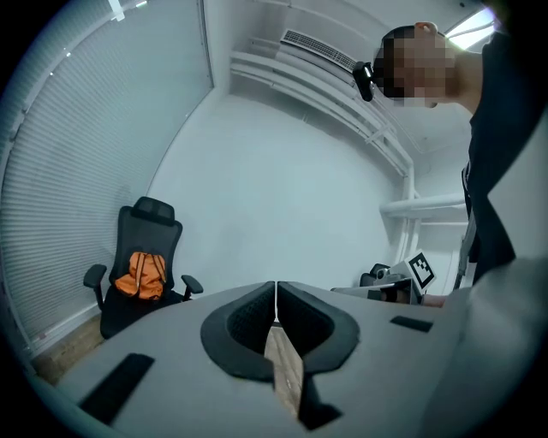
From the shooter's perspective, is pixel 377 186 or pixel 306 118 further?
pixel 377 186

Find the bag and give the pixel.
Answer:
(143,276)

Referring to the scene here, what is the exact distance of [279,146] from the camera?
1457mm

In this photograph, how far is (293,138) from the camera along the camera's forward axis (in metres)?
1.502

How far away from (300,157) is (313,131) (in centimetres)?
52.5

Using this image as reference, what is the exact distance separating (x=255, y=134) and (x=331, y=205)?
1294 millimetres

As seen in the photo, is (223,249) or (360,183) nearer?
(223,249)

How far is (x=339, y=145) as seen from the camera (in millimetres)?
1658

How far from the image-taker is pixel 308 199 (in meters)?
1.493

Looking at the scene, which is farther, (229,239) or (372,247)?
(372,247)

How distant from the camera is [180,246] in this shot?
117.1 cm

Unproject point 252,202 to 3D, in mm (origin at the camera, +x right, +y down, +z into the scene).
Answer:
(-237, -167, 1356)

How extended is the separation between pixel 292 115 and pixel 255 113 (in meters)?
0.512

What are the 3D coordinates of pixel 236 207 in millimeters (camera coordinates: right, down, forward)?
(-394, -110, 1321)

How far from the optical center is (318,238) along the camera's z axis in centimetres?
149.4

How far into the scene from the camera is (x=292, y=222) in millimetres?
1437

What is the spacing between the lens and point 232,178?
1.324 m

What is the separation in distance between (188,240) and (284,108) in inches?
82.81
